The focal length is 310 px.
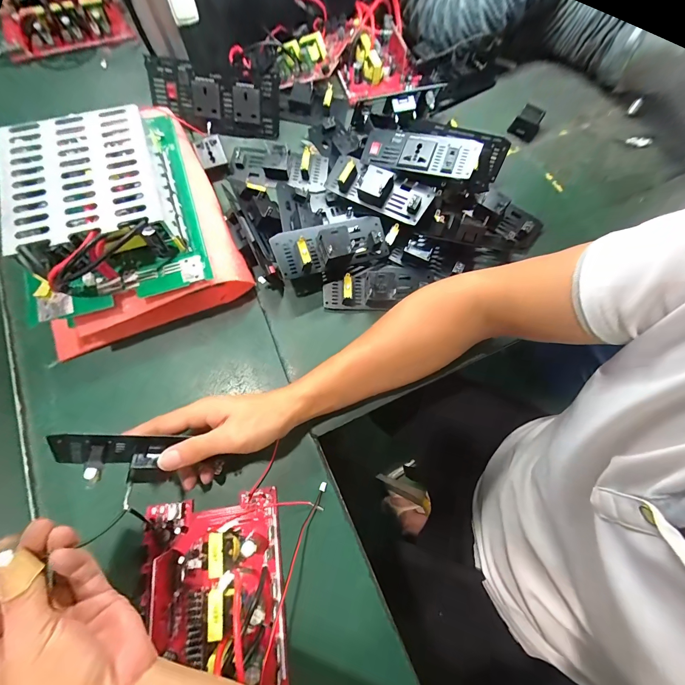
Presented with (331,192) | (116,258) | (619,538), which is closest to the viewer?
(619,538)

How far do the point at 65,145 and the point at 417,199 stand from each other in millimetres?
381

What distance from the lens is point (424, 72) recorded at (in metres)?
0.500

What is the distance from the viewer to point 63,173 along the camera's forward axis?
0.308 meters

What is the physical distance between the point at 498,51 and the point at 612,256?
493 mm

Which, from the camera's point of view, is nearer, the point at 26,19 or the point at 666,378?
the point at 666,378

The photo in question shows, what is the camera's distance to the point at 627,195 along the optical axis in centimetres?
47.0

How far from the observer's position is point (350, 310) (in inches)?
15.52

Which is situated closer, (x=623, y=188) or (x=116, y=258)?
(x=116, y=258)

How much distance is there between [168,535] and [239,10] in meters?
0.709

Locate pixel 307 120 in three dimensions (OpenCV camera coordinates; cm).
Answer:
(-5.6, -35.2, 49.2)

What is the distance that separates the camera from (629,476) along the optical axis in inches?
8.54

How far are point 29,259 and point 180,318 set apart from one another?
142 mm

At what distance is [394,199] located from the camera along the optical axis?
400mm

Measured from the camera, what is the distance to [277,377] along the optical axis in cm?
36.8

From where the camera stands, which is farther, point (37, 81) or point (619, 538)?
point (37, 81)

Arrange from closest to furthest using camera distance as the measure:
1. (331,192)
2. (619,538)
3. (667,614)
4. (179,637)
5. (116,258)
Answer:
(667,614) → (619,538) → (179,637) → (116,258) → (331,192)

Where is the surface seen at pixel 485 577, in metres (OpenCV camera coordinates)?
(0.189, 0.311, 0.410)

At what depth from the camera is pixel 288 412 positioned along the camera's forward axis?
0.299 meters

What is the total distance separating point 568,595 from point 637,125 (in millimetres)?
674

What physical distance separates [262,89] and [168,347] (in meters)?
0.385

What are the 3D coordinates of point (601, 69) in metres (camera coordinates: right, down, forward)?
(0.417, -0.440, 0.500)

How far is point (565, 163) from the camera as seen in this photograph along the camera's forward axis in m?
0.490
